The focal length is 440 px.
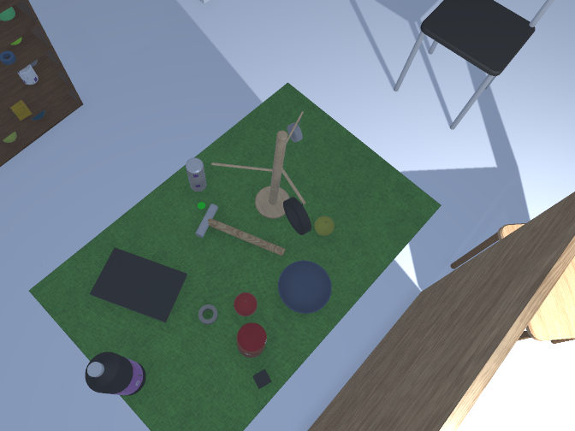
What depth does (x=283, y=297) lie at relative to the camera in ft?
4.299

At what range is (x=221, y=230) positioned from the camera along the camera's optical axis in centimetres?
138.4

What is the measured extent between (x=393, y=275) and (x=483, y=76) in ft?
4.588

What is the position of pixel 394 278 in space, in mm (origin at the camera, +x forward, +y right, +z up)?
(2083, 499, -294)

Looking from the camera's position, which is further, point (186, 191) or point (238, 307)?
point (186, 191)

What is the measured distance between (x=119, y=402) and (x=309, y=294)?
997mm

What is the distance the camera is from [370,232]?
1444mm

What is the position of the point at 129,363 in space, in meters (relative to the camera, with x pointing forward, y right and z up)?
(1.061, -0.380, -0.355)

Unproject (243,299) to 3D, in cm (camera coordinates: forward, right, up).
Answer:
(125.6, -12.5, -23.9)

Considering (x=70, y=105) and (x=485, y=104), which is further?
(x=485, y=104)

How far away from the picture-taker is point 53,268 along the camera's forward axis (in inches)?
76.96

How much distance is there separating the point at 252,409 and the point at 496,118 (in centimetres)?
212.2

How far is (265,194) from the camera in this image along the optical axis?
144.8cm

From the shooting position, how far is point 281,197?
1448mm

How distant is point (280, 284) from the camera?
4.320 ft

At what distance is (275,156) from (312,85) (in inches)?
57.45

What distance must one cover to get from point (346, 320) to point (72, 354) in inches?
46.04

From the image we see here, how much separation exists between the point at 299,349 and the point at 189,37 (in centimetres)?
200.0

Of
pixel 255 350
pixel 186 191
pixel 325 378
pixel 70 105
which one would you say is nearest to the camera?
pixel 255 350

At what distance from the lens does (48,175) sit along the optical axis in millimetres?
2130

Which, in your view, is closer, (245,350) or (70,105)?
(245,350)

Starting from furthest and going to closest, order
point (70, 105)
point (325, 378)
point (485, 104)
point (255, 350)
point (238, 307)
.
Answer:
point (485, 104) → point (70, 105) → point (325, 378) → point (238, 307) → point (255, 350)

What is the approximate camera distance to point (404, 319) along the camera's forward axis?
1866 mm
